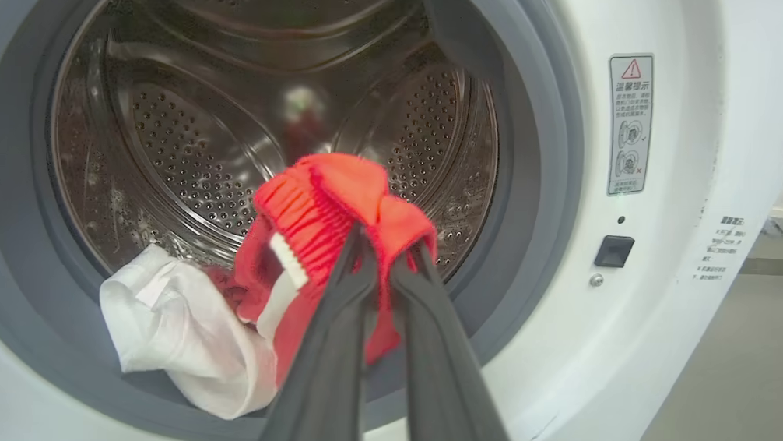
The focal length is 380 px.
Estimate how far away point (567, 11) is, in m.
0.18
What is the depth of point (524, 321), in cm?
25.3
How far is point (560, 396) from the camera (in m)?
0.28
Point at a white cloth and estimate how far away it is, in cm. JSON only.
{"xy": [180, 333], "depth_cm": 23.5}
